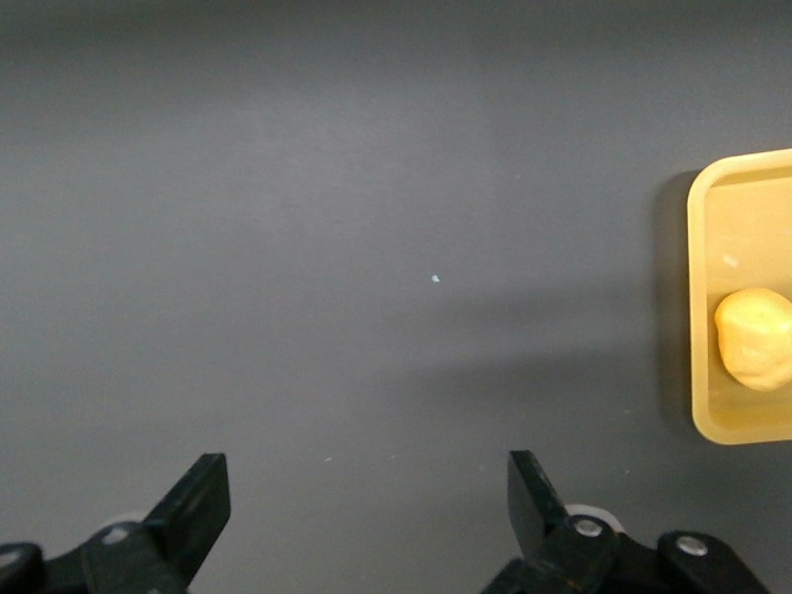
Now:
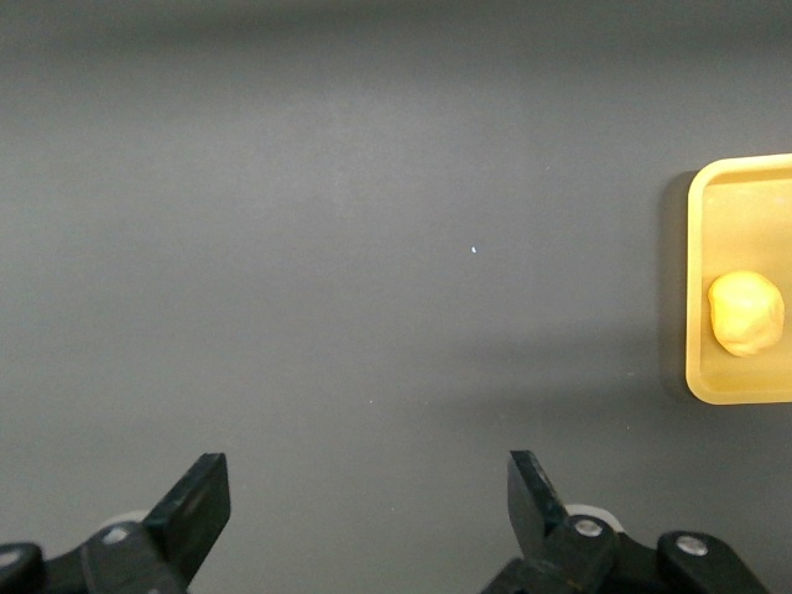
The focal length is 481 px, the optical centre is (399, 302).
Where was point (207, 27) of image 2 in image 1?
[91, 24]
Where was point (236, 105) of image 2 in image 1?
[138, 120]
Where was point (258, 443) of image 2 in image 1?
hidden
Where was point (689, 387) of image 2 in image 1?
[696, 425]
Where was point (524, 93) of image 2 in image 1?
[484, 87]
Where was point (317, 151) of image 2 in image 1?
[240, 171]
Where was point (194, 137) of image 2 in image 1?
[91, 162]
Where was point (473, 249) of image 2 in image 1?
[435, 277]
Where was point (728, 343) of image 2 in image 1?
[741, 375]
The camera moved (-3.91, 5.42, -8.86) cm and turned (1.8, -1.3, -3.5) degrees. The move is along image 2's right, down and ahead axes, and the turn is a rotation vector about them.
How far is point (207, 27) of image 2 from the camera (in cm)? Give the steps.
In image 1: (91, 24)
Lens distortion: small
Corrected for the turn = (91, 24) rotated by (-1.8, 1.3, 3.5) degrees = (128, 30)
Parallax in x = 128 - 207 = -79 px
Pixels from centre = 128 - 399 = -271 px
Depth = (focal length * move right - pixels from centre * move ahead) / parallax = (481 * (-3.91) - (-271) * (-8.86)) / (-79) = (-1880.71 - 2401.06) / (-79) = -4281.77 / (-79) = 54.2 cm
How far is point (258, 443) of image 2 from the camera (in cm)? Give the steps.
In image 1: hidden, so can't triangulate
Estimated depth ≈ 60.6 cm
